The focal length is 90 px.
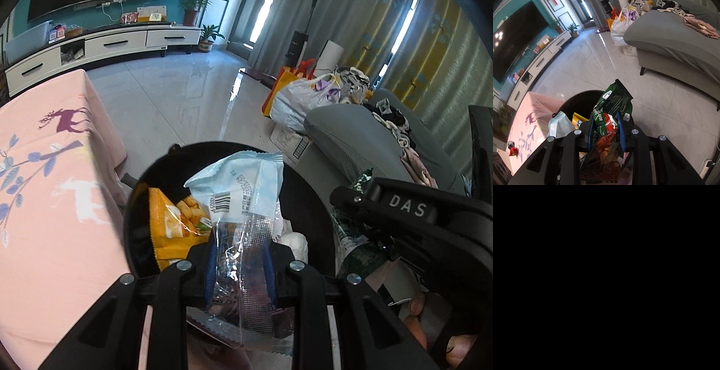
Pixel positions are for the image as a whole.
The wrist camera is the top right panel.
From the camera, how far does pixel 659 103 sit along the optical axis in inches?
21.46

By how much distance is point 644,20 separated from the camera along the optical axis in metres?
0.426

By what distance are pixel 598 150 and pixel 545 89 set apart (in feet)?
4.640

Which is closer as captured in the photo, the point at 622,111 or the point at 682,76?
the point at 622,111

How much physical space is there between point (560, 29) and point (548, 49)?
616 millimetres

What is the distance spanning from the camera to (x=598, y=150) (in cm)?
8.1

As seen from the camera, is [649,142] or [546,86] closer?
[649,142]

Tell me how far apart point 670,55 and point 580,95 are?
42.7 cm

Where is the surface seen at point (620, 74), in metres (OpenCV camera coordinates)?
(0.119, -0.154, 0.796)

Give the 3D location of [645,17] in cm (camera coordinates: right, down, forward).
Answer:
(27.7, -53.4, 45.7)

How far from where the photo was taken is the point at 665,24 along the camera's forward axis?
33.0cm

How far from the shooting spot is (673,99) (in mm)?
513

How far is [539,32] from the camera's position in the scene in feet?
4.191

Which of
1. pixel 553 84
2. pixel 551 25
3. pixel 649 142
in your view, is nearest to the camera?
pixel 649 142

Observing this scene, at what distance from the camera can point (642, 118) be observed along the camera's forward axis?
54.1 cm

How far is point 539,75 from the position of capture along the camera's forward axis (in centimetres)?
153.5

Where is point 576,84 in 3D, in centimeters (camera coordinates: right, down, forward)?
(-31.2, -8.2, 93.9)

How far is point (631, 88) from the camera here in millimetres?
686

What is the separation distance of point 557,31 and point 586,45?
3.447 feet

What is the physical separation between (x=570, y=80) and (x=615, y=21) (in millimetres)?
793

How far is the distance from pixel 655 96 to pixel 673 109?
16.1cm

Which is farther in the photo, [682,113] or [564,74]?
[564,74]

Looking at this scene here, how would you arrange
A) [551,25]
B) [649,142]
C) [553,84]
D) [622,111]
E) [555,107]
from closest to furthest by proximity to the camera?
[649,142] → [622,111] → [555,107] → [553,84] → [551,25]
